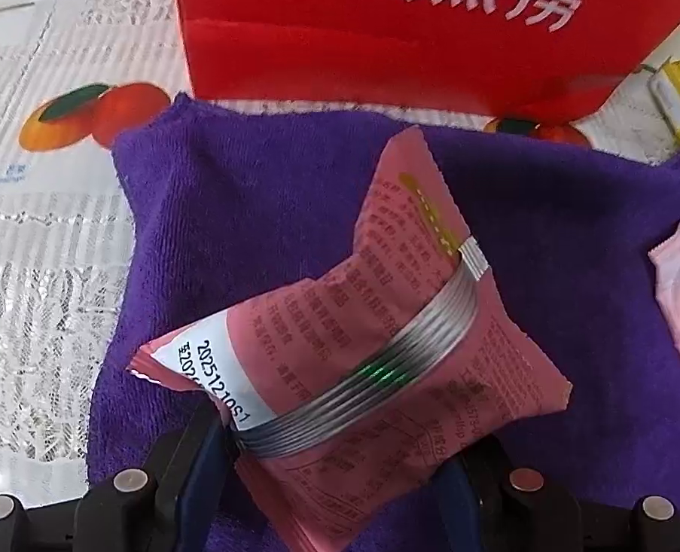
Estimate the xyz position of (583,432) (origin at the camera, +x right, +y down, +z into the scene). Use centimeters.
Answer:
(10.2, 6.5, 16.6)

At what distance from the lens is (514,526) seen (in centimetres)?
6.7

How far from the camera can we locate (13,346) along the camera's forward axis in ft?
0.48

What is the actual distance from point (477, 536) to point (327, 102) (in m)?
0.20

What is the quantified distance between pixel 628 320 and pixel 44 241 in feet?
0.88

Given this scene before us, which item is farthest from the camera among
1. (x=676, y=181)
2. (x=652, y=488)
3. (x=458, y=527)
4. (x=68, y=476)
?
(x=676, y=181)

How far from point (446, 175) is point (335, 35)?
0.246ft

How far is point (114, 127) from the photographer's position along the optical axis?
197 mm

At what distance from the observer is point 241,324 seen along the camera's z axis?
8.8 centimetres

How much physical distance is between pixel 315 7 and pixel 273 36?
0.02 meters

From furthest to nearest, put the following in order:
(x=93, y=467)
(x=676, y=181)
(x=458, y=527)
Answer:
(x=676, y=181), (x=93, y=467), (x=458, y=527)

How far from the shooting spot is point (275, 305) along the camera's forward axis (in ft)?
0.28

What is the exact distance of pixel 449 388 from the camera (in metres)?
0.08

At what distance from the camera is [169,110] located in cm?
19.5

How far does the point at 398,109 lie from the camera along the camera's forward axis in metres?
0.22

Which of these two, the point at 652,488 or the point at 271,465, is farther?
the point at 652,488

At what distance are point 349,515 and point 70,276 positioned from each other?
5.56 inches

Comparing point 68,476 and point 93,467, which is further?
point 68,476

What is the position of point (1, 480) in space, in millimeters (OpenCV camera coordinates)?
(-126, 77, 126)

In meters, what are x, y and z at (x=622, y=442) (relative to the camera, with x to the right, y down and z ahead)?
(0.125, 0.073, 0.167)

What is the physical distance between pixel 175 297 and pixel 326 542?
0.268 ft

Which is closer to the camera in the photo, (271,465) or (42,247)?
(271,465)

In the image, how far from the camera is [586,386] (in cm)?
17.4
